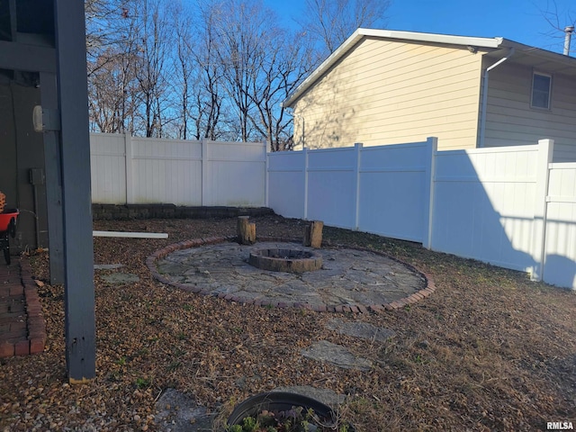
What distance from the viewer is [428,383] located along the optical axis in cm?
251

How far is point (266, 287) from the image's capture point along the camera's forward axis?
448 centimetres

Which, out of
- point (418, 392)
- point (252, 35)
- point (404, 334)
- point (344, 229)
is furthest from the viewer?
point (252, 35)

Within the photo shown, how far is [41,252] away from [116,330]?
10.0 ft

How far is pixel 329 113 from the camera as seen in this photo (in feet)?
42.0

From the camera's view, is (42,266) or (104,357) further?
(42,266)

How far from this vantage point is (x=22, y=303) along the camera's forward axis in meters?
3.43

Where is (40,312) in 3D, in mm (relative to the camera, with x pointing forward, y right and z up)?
(3193, -1988, -778)

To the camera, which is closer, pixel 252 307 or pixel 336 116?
pixel 252 307

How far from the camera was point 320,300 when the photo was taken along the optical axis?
13.5 feet

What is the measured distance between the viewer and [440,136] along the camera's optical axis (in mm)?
9461

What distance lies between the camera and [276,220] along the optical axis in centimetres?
986

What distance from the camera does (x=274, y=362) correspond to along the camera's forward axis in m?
2.70

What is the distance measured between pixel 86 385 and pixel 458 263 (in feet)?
17.2

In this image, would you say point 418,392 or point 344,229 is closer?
point 418,392

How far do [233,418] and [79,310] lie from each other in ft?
3.69

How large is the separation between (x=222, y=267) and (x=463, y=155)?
409cm

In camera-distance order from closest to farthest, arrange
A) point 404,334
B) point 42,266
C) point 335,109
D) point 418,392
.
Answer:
point 418,392 → point 404,334 → point 42,266 → point 335,109

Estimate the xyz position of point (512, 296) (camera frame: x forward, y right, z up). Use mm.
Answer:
(4469, 2528, -907)

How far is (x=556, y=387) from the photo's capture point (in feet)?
8.41

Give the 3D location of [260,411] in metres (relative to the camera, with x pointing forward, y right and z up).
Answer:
(2.00, -0.14, -0.99)

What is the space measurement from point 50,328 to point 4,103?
3431mm

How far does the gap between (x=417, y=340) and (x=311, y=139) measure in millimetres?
11390
